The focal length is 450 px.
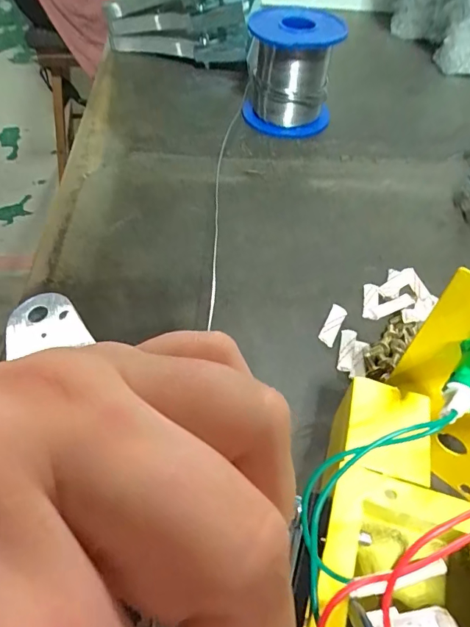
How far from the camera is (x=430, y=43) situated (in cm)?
45.6

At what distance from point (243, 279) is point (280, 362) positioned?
0.05 metres

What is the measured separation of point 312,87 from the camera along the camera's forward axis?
0.32 meters

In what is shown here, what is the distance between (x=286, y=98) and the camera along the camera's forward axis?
328 mm

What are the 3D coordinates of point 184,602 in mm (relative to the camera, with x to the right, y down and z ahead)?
(-7, 41, 65)

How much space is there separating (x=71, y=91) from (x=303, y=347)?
1187mm

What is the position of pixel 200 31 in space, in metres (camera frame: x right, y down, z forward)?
(-0.031, -0.254, 0.402)

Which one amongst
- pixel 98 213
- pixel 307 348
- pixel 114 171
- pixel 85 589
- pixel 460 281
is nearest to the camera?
pixel 85 589

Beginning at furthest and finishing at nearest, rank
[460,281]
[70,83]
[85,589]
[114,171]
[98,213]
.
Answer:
[70,83], [114,171], [98,213], [460,281], [85,589]

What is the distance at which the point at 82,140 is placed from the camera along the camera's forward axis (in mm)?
318

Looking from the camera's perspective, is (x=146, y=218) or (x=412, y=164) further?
(x=412, y=164)

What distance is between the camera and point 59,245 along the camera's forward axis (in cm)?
24.8

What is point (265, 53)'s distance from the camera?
0.32 meters

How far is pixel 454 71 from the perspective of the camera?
0.41 meters

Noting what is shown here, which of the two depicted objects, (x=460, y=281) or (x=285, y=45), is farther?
(x=285, y=45)

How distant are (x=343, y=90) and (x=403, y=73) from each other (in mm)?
70

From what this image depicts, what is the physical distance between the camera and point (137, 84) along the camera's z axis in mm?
369

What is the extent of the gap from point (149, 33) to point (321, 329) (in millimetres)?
338

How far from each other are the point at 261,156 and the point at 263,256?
98 millimetres

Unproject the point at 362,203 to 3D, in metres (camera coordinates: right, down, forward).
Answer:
(0.081, -0.070, 0.285)

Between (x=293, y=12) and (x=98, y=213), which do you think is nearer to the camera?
(x=98, y=213)

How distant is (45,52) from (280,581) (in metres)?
1.25

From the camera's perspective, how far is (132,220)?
267 millimetres
